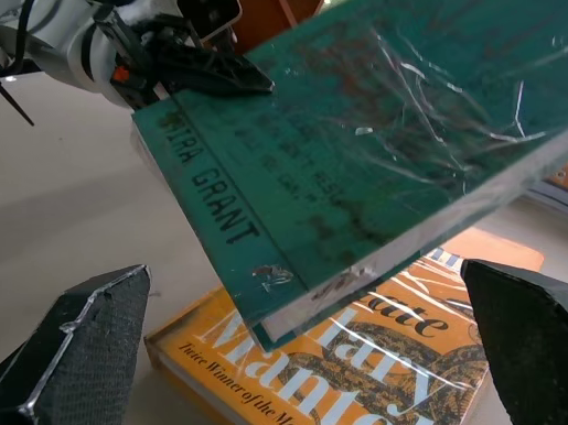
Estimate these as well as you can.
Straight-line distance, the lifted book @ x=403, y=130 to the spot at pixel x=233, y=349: 149 mm.
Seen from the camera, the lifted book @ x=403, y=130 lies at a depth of 210 mm.
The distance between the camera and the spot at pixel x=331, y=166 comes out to 209 mm.
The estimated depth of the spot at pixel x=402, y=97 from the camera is 225 mm.
